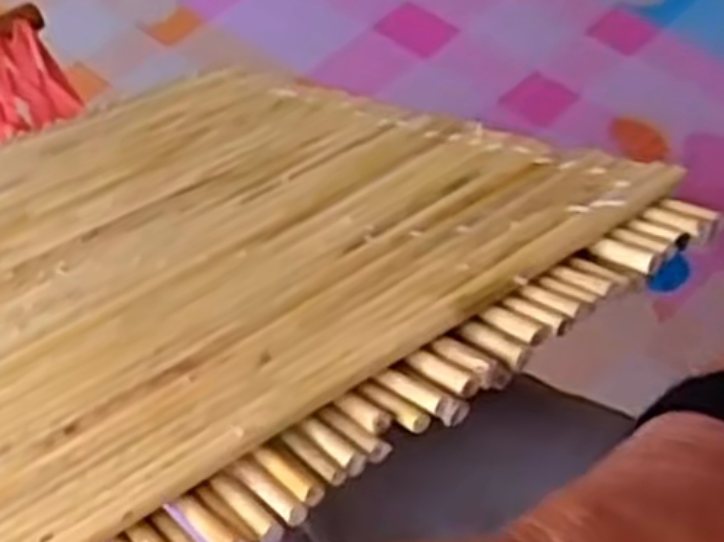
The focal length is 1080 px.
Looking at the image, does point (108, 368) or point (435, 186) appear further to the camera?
point (435, 186)

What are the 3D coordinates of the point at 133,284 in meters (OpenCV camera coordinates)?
(-0.111, 0.006, 0.525)

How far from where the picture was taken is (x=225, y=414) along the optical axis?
0.422 m

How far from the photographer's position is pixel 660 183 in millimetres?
494

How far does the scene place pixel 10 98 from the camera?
0.771 m

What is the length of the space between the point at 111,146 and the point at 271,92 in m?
0.107

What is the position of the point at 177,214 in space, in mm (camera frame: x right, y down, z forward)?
(-99, -31, 584)

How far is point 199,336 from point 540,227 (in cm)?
14.9

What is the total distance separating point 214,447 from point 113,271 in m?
0.168

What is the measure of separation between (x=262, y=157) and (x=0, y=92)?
266 mm

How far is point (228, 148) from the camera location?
64.3cm

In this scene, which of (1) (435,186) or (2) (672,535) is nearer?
(2) (672,535)

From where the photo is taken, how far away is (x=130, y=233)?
0.572 metres

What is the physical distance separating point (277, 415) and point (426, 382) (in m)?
0.058

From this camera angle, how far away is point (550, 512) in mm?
291

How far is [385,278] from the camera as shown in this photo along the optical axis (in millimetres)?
484

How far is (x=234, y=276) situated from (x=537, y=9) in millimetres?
800

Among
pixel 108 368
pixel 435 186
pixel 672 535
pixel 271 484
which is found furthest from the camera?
pixel 435 186

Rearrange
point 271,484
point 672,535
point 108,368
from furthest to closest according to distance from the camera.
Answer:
1. point 108,368
2. point 271,484
3. point 672,535

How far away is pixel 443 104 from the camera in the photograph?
45.52 inches

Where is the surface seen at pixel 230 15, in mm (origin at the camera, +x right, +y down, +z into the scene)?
(-151, -285, 1244)

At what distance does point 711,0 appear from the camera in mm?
1247
